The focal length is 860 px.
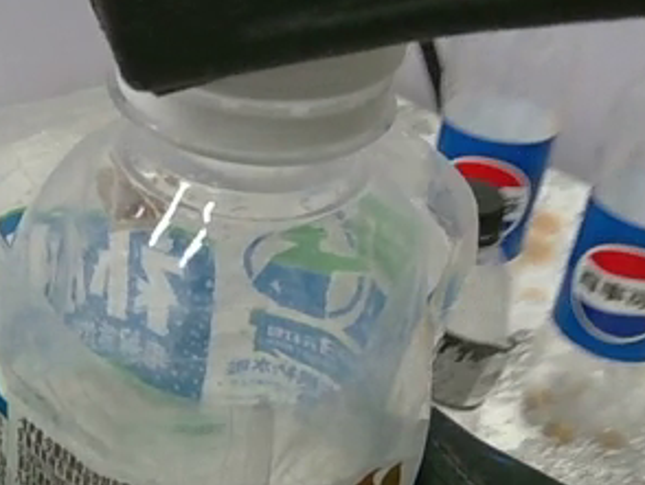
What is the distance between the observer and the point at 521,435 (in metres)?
0.478

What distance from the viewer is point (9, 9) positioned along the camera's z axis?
0.671m

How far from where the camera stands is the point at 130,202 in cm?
9.2

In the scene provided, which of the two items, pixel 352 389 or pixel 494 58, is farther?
pixel 494 58

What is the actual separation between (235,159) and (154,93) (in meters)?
0.012

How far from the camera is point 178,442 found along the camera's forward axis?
0.088 metres

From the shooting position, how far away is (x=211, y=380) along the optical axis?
0.292ft

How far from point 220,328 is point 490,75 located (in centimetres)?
37.4

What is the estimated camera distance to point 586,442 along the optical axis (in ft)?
1.578

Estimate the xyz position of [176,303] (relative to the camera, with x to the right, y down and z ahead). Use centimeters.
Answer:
(-1.5, 0.6, 8.9)

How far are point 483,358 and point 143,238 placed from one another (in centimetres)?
32.2

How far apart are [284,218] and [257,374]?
0.017m

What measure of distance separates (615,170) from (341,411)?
33.4 centimetres

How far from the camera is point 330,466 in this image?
0.096m

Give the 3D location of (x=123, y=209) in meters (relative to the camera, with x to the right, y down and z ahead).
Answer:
(-0.022, -0.004, 0.092)

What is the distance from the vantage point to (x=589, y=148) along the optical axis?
74.2 cm

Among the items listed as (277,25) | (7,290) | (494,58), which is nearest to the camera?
(277,25)

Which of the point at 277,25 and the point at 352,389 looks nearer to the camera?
the point at 277,25

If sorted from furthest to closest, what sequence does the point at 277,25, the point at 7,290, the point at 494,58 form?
the point at 494,58
the point at 7,290
the point at 277,25

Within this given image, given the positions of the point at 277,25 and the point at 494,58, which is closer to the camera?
the point at 277,25

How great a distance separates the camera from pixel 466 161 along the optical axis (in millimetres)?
464

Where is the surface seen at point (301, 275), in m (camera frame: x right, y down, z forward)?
(-0.002, 0.004, 0.093)
